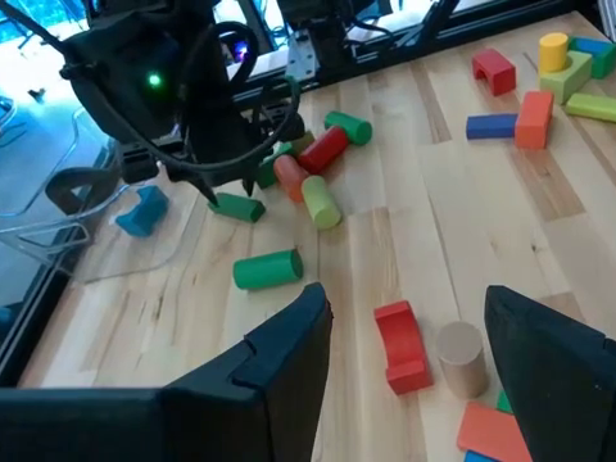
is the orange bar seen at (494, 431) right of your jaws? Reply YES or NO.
YES
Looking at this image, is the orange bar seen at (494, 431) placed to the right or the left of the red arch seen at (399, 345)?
right
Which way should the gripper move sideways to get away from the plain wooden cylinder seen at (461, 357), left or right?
left
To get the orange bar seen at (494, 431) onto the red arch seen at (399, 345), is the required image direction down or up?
up
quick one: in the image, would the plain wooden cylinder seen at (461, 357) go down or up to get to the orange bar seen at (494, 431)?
down
